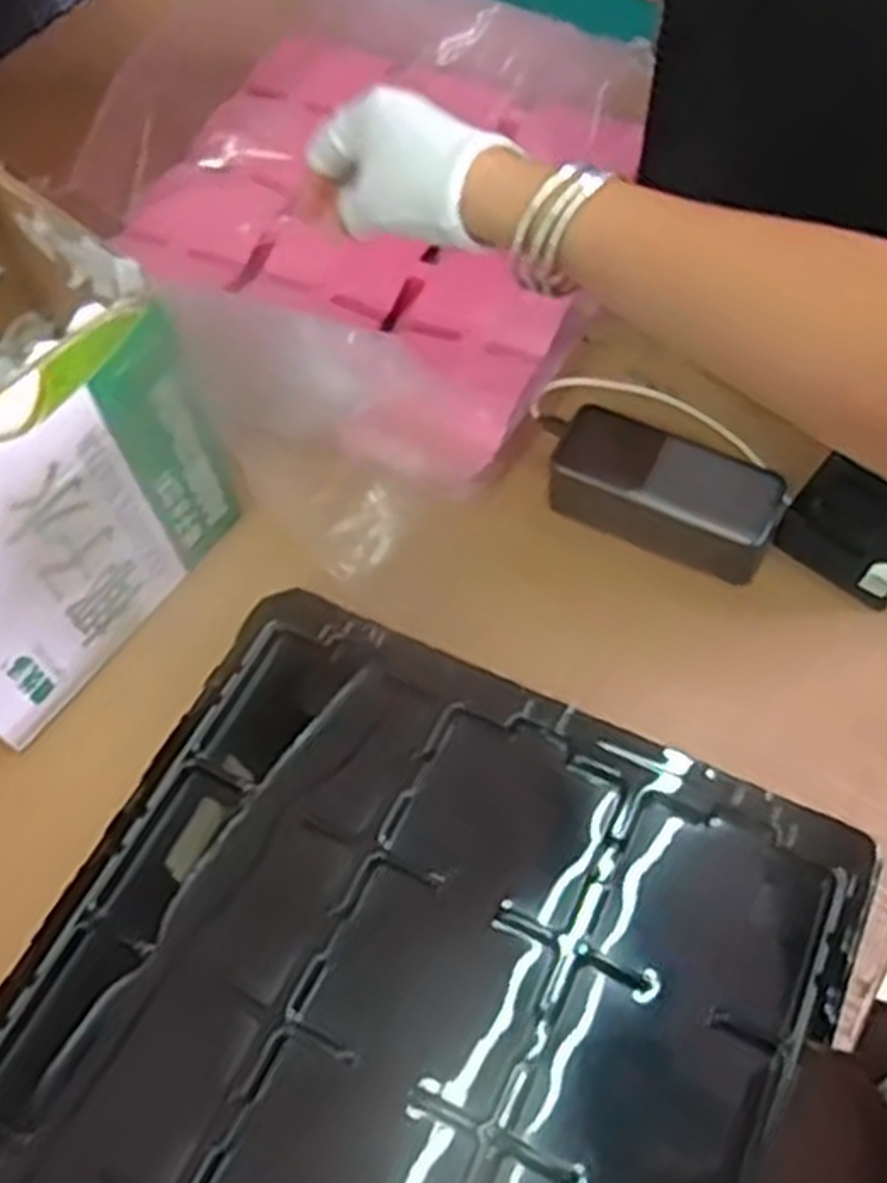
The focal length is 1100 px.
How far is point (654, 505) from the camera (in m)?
0.626
